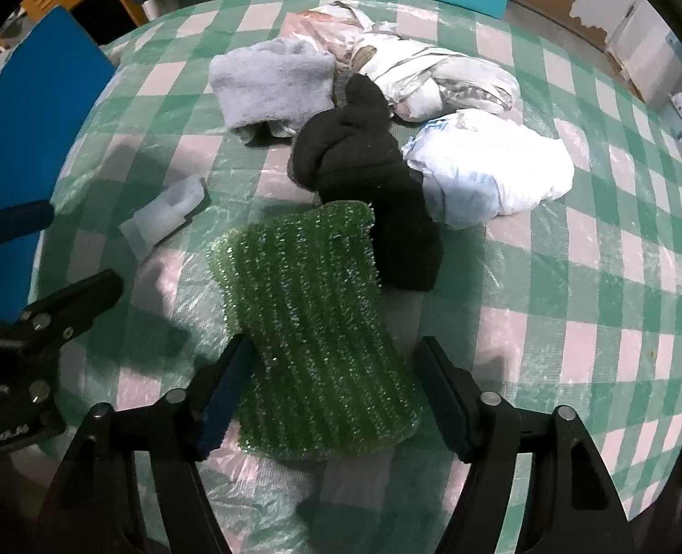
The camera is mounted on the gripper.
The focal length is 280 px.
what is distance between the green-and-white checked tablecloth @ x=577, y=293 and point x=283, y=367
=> 0.162m
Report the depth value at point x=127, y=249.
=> 0.126m
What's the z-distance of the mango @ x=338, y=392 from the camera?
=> not in the image
